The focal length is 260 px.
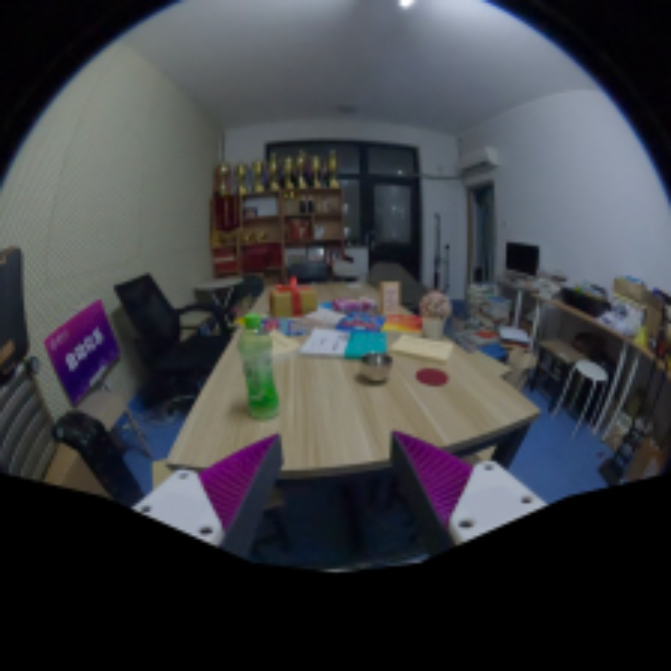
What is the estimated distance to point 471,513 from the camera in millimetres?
63

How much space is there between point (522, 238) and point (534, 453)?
8.080 feet

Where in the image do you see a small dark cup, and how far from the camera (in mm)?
[372,363], 674 mm

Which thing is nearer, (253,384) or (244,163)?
(253,384)

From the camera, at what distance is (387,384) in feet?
2.12

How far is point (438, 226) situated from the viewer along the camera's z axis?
3616 millimetres

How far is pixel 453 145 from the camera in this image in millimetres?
3095

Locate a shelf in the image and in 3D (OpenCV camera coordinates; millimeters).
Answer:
(277, 217), at (-773, -1503, 3074)

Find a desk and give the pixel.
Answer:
(588, 319)

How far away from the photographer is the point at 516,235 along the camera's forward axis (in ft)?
8.20

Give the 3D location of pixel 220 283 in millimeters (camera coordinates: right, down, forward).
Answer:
(-1309, -570, 2690)

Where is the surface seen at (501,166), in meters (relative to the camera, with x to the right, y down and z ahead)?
(2.146, -2.187, 2.322)

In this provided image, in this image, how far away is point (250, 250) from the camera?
3.13 metres

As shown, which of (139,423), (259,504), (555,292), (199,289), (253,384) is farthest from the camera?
(199,289)

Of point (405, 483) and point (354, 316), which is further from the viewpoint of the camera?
point (354, 316)

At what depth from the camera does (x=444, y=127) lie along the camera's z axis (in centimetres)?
277.2

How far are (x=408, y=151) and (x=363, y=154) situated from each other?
2.396ft

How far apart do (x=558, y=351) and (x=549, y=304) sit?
1.865 feet

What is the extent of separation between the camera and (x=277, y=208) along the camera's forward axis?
3.04m

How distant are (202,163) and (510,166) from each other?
3.76 m

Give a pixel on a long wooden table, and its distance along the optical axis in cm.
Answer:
(325, 429), 48.9 cm

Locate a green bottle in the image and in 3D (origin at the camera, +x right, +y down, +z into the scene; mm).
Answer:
(259,369), at (-143, 66, 462)
